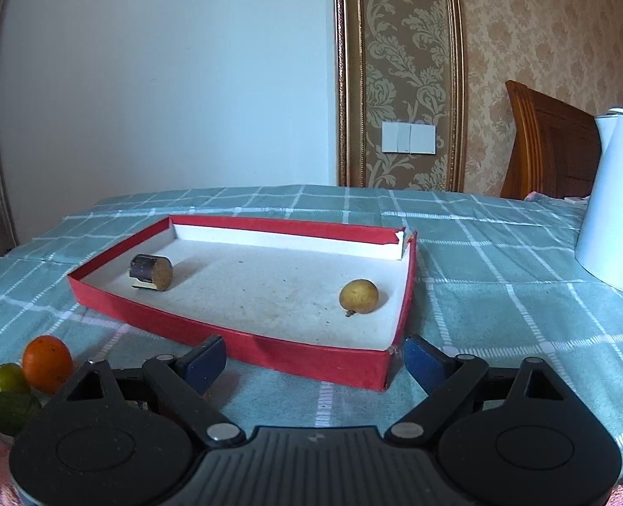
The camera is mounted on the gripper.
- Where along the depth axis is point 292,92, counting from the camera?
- 810 mm.
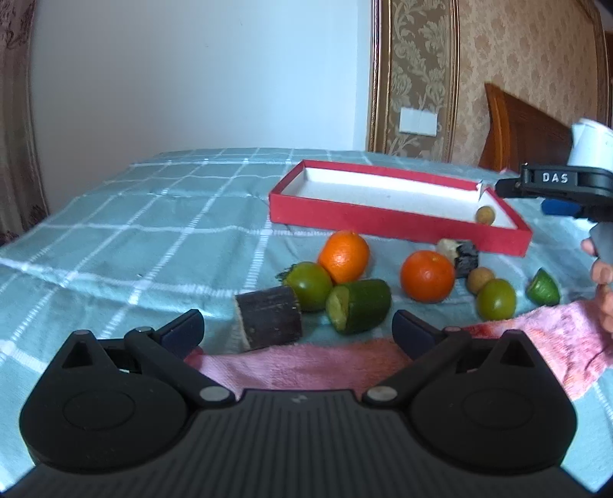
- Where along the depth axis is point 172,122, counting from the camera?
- 806 mm.
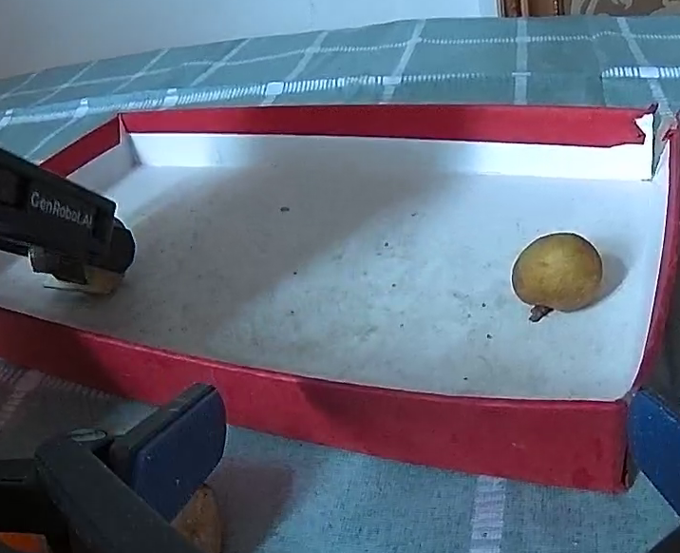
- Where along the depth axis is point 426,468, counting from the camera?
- 194 mm.
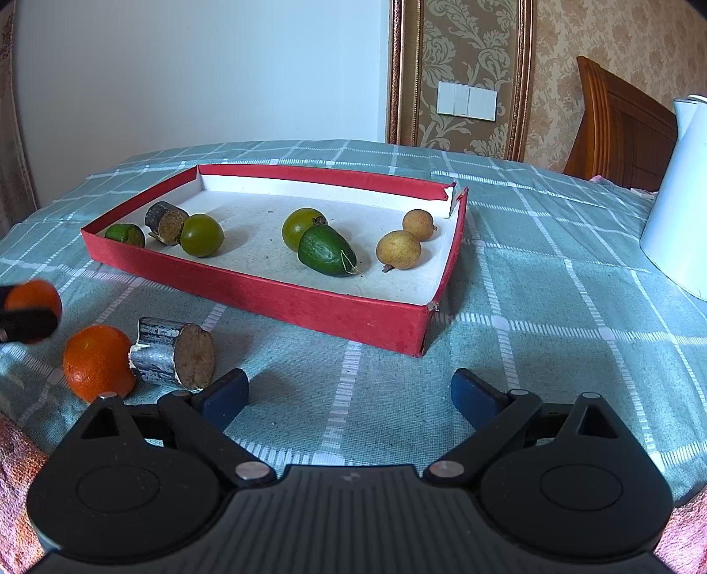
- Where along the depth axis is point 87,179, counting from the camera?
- 505 mm.
